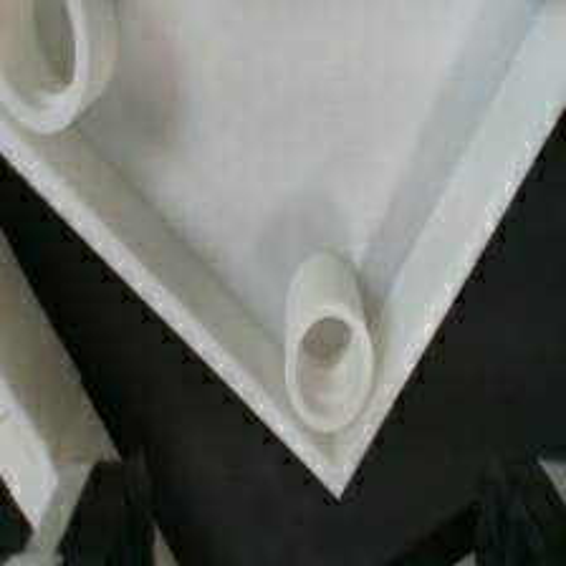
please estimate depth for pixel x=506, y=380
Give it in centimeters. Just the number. 18.5
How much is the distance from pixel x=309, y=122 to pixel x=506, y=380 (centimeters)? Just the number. 11.5
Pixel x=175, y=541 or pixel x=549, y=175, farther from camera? pixel x=175, y=541
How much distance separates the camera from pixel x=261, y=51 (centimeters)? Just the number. 14.8
